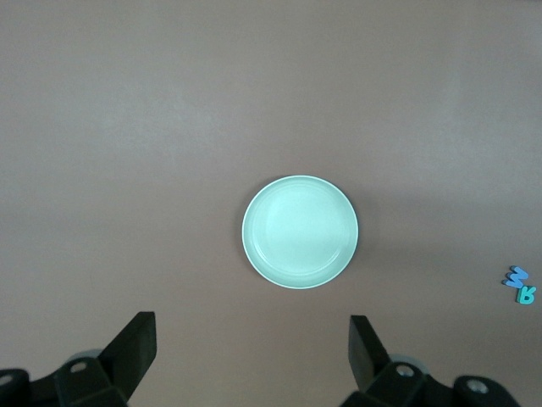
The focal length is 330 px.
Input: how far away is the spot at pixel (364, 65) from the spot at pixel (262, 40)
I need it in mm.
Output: Best guess: 176 mm.
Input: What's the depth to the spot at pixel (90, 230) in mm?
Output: It's about 585 mm away.
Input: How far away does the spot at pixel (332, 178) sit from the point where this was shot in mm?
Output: Estimated at 577 mm.
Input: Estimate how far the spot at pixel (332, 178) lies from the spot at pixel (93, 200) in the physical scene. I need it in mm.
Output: Straight line: 424 mm.
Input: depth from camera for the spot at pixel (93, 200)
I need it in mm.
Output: 578 mm.
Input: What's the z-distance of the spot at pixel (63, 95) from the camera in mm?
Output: Estimated at 551 mm.
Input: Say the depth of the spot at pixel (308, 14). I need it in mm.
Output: I'd estimate 538 mm.
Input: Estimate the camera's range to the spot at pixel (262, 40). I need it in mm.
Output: 543 mm from the camera.
